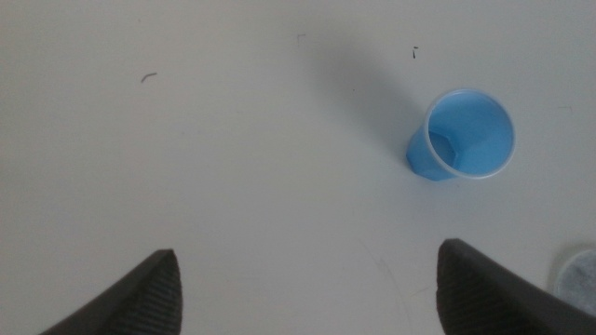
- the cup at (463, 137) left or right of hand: Right
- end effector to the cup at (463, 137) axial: 25.4 cm
